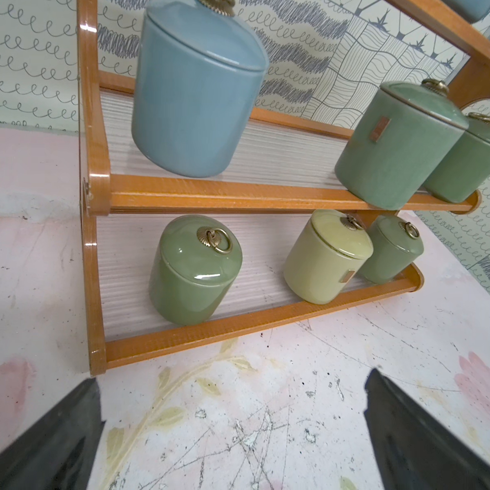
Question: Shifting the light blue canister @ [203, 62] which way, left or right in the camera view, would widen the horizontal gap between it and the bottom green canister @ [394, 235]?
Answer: left

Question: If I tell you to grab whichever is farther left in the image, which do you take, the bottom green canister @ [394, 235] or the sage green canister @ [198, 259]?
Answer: the sage green canister

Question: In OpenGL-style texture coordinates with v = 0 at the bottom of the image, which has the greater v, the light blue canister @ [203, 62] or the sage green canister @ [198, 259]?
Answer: the light blue canister

